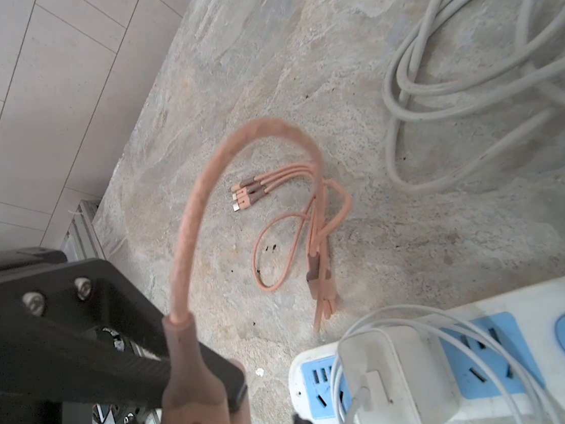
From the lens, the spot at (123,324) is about 4.4 in away.
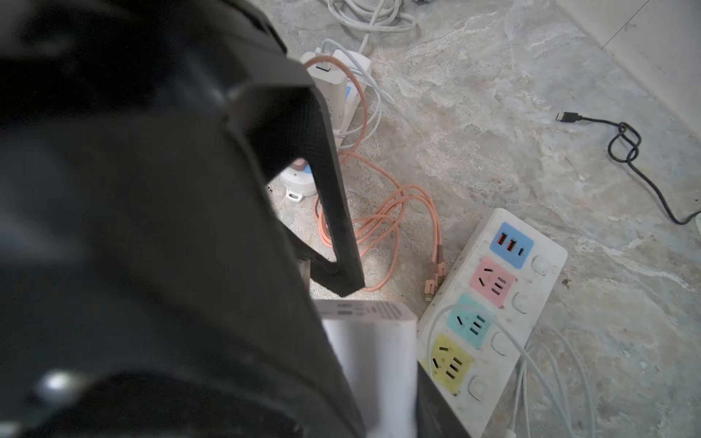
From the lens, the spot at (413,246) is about 10.9 in away.
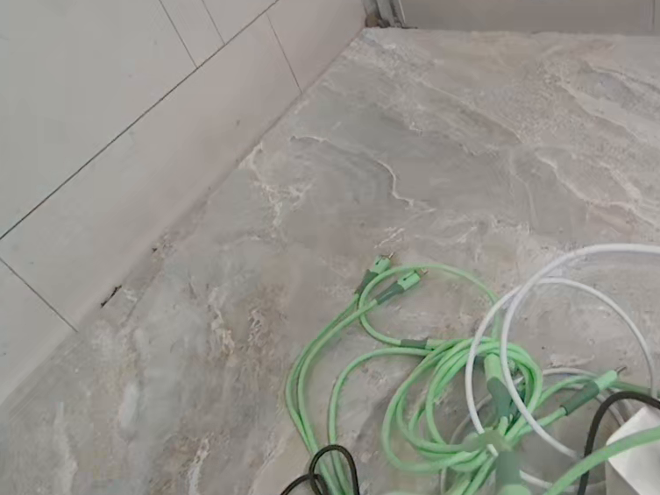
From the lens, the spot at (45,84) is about 18.7 in away.
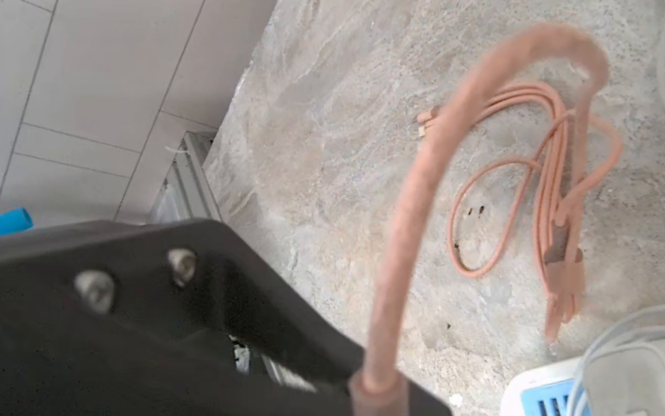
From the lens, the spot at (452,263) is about 11.8 in away.
